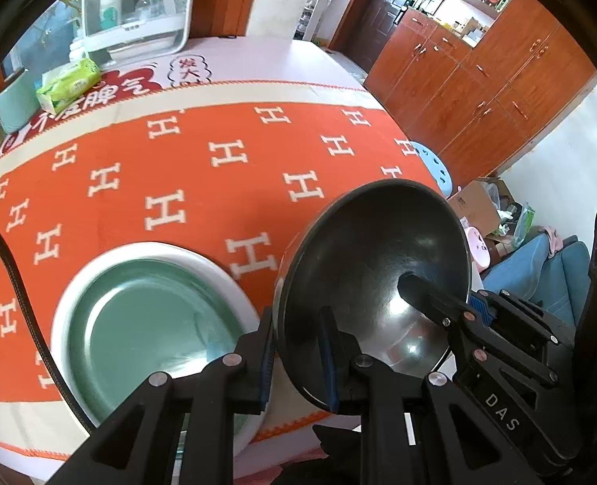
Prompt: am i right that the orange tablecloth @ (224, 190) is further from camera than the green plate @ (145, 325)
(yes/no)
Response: yes

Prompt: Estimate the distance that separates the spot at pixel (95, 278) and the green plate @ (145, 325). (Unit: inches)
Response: The distance is about 2.8 in.

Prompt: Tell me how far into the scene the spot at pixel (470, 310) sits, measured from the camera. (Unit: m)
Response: It's roughly 0.101 m from the lens.

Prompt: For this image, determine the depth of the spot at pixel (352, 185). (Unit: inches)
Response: Looks like 13.3 in.

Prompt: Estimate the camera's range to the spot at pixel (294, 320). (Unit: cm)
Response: Looks like 11.1 cm.

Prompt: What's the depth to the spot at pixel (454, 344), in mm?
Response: The depth is 93 mm.

